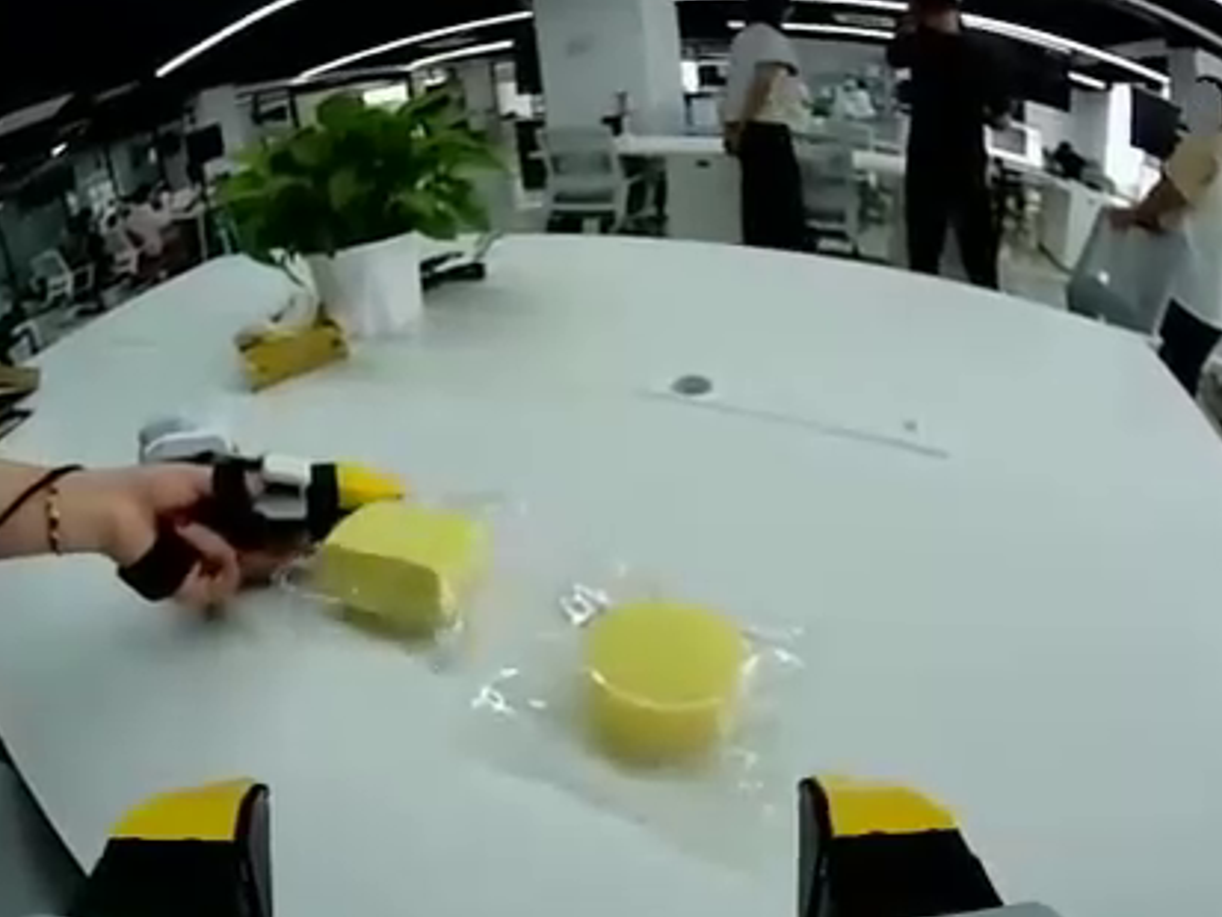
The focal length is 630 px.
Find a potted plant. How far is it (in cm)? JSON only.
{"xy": [335, 199], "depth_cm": 59.5}
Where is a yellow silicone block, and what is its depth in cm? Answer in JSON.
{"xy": [664, 661], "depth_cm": 28.4}
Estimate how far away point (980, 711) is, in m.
0.26
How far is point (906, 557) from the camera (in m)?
0.36
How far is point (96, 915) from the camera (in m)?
0.06
